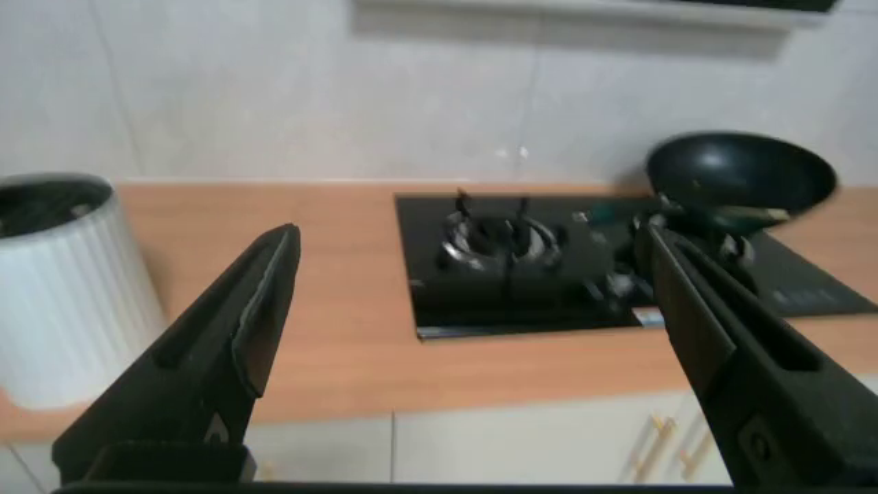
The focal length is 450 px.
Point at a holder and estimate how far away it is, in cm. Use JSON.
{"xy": [62, 294], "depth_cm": 39.9}
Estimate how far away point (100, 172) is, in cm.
87.4
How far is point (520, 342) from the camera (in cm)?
58.4
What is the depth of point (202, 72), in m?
0.799
